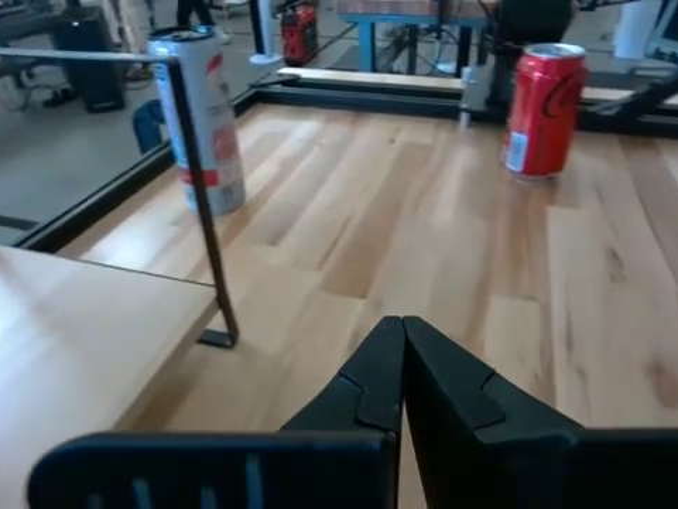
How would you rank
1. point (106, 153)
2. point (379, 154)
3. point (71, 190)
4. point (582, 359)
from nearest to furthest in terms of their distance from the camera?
1. point (582, 359)
2. point (379, 154)
3. point (71, 190)
4. point (106, 153)

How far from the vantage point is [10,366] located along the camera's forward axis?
0.245 m

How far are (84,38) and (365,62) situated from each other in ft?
8.245

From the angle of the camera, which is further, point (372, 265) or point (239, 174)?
point (239, 174)

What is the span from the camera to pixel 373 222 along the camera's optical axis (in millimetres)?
421

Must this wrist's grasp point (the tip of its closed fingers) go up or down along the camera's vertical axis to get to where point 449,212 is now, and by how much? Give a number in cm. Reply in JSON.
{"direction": "up", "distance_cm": 5.9}

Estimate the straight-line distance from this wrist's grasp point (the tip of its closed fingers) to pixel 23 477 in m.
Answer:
0.187

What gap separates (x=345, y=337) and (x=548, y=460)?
27.4cm

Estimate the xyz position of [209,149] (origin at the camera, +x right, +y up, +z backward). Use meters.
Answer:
(-0.112, 0.092, -0.405)

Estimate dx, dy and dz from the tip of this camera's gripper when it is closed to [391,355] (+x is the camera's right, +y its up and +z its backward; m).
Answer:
(-0.006, 0.002, 0.027)

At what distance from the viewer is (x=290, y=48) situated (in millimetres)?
3814

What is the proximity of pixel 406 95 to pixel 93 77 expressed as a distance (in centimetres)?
337.0

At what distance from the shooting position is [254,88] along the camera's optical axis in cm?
69.8

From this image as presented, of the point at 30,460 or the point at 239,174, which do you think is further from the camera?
the point at 239,174

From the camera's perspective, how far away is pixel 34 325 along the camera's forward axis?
0.269 metres

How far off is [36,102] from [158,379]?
4.092 m

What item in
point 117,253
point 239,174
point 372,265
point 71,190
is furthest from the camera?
point 71,190

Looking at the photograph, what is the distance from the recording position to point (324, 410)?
0.206 ft

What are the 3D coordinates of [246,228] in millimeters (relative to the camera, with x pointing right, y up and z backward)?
(-84, 24, -424)

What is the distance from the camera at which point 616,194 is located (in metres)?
0.443

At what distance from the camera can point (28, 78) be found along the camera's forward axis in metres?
3.618

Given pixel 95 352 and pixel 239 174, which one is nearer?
pixel 95 352

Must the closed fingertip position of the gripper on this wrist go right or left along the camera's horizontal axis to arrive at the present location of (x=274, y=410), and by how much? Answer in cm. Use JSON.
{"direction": "left", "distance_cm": 5.3}

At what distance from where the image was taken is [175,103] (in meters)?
0.219

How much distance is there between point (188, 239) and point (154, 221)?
0.052m

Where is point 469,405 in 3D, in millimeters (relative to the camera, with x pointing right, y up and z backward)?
(18, -21, -63)

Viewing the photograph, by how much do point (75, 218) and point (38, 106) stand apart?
3.765 meters
